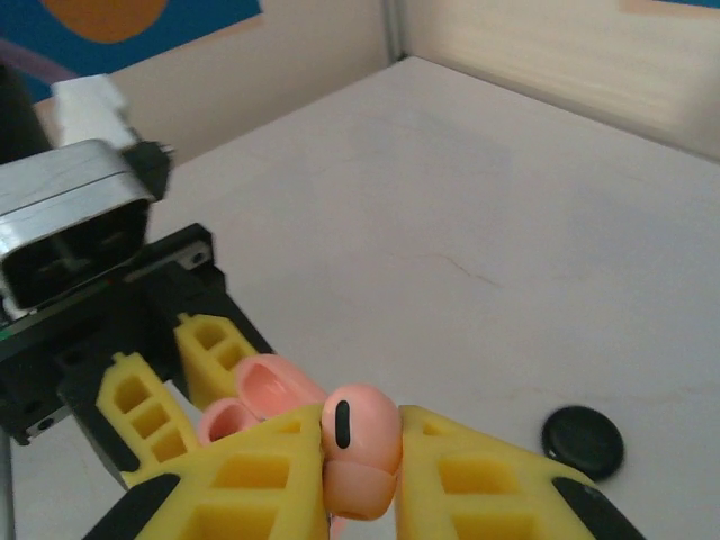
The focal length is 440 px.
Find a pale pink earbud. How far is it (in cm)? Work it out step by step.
Location: (361, 421)
Edge pixels: (361, 385), (361, 519)
Span in the image = 519 - 385 = 134 px
Actual span ≈ 2.2 cm
Depth = focal length × actual span / span in the image = 440 × 2.2 / 134 = 7.2 cm
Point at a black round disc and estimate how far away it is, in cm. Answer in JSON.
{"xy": [581, 438], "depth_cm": 28.2}
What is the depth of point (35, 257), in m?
0.111
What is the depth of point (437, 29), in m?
0.742
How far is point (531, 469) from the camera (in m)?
0.065
